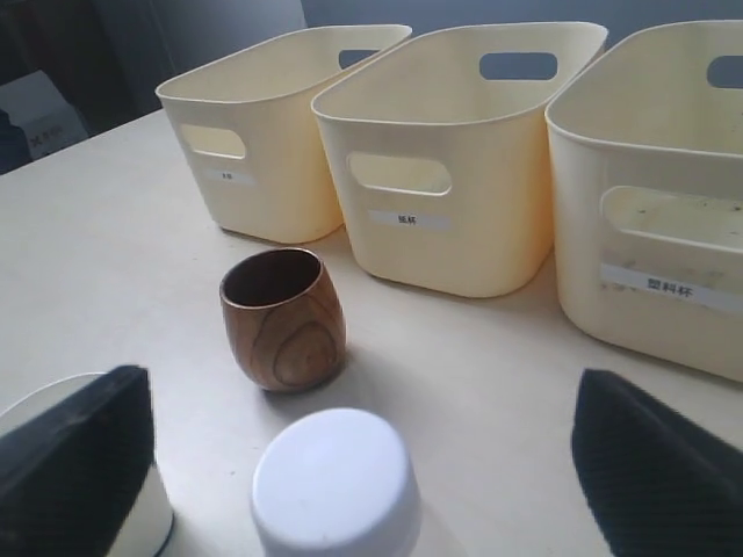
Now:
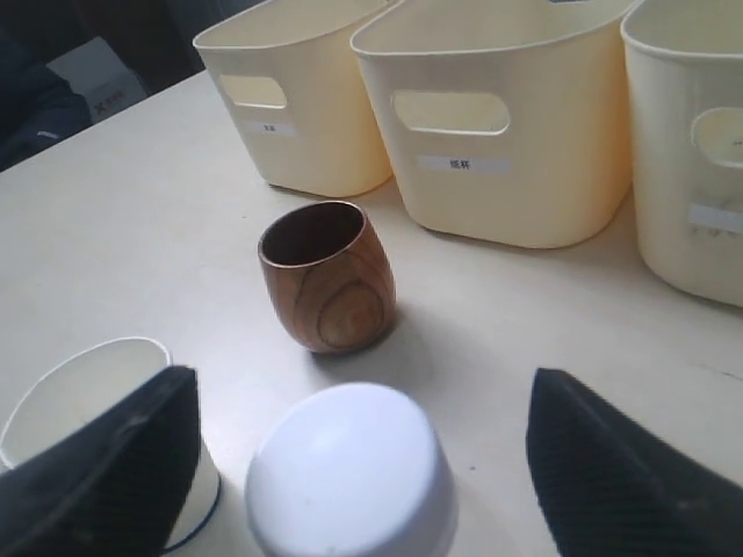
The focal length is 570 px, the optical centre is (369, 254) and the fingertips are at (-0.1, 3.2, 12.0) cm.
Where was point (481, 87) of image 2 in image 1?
[427, 155]
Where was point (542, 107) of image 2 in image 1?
[480, 175]
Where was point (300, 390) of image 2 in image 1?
[254, 427]
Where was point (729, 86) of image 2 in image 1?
[630, 169]
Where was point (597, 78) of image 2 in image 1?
[525, 153]
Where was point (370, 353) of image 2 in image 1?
[321, 392]
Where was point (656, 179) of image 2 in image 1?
[573, 242]
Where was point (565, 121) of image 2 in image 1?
[499, 188]
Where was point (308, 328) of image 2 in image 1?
[264, 367]
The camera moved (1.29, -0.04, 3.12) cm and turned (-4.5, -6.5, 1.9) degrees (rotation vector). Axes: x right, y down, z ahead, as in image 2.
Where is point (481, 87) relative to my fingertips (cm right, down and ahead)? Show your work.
Match in image 1: (427, 155)
Lens distortion: small, but the shift is too small to rely on once the turn is undone
Depth ~ 31.6 cm
Right of the camera = (x - centre x) * depth / focal length = (481 - 369) * 31.6 / 570 = 6.2 cm
Down from the camera = (y - centre y) * depth / focal length = (87 - 254) * 31.6 / 570 = -9.3 cm
From the fingertips = (right, down, depth) - fingertips = (6.2, -9.3, 31.6) - (-0.1, 3.2, 12.0) = (6.3, -12.5, 19.6) cm
Between the fingers? no
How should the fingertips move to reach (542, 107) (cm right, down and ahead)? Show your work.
Match in image 1: (480, 175)
Lens distortion: small, but the shift is too small to rely on once the turn is undone
Depth ~ 30.6 cm
Right of the camera = (x - centre x) * depth / focal length = (542 - 369) * 30.6 / 570 = 9.3 cm
Down from the camera = (y - centre y) * depth / focal length = (107 - 254) * 30.6 / 570 = -7.9 cm
From the fingertips = (right, down, depth) - fingertips = (9.3, -7.9, 30.6) - (-0.1, 3.2, 12.0) = (9.4, -11.1, 18.6) cm
Between the fingers? no
